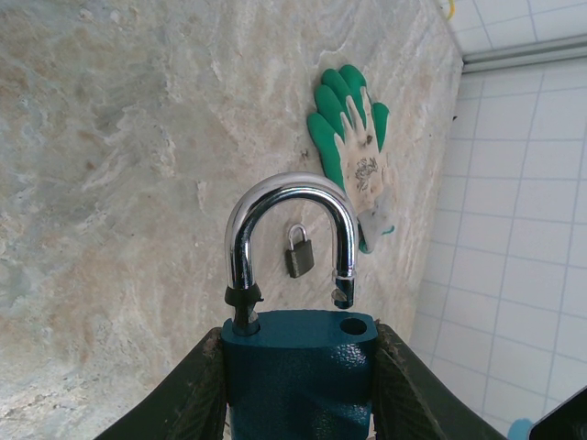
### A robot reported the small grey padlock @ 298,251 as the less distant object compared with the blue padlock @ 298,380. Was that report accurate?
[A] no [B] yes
[A]

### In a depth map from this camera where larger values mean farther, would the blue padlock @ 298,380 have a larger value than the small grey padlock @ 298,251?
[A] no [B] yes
[A]

